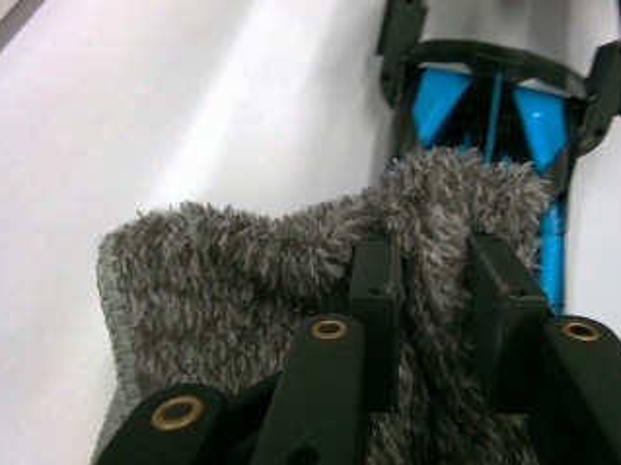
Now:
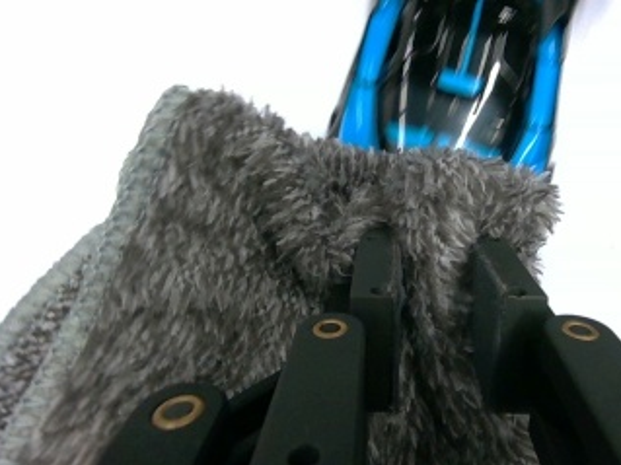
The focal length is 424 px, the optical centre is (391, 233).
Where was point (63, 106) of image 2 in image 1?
[49, 301]
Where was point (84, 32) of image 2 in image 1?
[78, 219]
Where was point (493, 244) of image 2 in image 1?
on the gripper
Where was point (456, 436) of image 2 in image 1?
moved
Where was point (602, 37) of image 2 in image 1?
[593, 206]
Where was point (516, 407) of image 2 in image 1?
on the gripper
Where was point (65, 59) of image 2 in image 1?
[56, 249]
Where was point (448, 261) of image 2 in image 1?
moved
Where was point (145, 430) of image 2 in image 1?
on the gripper
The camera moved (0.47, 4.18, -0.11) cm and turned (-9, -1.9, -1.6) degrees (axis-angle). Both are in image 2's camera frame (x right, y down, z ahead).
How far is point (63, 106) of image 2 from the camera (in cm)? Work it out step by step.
Same point in image 1: (49, 301)
Lens distortion: small
Corrected for the turn = (49, 301) rotated by (9, 1.9, 1.6) degrees = (74, 224)
Parallax in y = 224 - 106 = 118 px
Pixels from centre = 224 - 233 = -9 px
Depth = (focal length * move down - pixels from centre * move ahead) / parallax = (424 * 4.18 - (-9) * (-0.11)) / 118 = (1772.32 - 0.99) / 118 = 1771.33 / 118 = 15.0 cm
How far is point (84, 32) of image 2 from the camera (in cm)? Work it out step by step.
Same point in image 1: (78, 219)
Lens distortion: small
Corrected for the turn = (78, 219) rotated by (9, 1.9, 1.6) degrees = (95, 144)
Parallax in y = 144 - 32 = 112 px
Pixels from centre = 144 - 233 = -89 px
Depth = (focal length * move down - pixels from centre * move ahead) / parallax = (424 * 4.18 - (-89) * (-0.11)) / 112 = (1772.32 - 9.79) / 112 = 1762.53 / 112 = 15.7 cm
